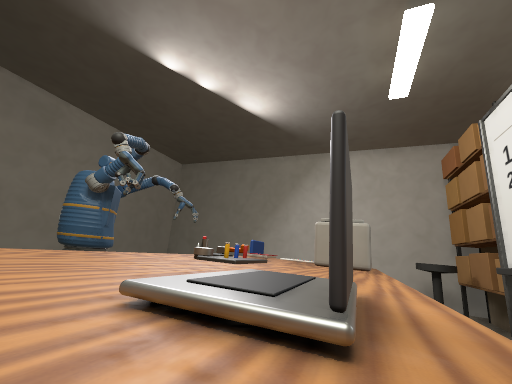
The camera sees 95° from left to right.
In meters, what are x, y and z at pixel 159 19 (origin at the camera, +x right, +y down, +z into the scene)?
(-1.185, -2.118, 2.868)

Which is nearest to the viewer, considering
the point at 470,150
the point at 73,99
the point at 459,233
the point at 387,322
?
the point at 387,322

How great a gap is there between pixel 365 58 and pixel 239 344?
383.8cm

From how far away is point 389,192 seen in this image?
5327 mm

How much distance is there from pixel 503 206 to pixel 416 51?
1.93 m

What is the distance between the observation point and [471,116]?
13.610 ft

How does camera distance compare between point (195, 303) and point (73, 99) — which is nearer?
point (195, 303)

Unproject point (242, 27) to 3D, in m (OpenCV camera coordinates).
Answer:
(-0.166, -2.024, 2.874)

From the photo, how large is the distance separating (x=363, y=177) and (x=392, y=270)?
2144mm

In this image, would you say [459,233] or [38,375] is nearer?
[38,375]

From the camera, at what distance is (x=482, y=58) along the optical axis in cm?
299.6

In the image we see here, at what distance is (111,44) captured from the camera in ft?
10.85

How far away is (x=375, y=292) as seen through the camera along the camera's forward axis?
58.4 cm

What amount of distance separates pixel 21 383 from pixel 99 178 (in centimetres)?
195.9

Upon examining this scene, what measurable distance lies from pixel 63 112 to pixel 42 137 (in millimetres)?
688

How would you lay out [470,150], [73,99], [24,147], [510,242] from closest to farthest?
[510,242] < [470,150] < [24,147] < [73,99]

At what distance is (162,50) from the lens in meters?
3.33

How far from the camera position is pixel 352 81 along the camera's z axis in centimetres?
358.5

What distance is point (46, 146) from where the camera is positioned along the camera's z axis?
4530mm

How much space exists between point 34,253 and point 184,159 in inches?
278.30

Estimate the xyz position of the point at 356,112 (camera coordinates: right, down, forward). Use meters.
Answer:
(1.864, -1.474, 4.332)

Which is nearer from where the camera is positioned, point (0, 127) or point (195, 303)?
point (195, 303)

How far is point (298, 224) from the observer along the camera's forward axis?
5.95 m
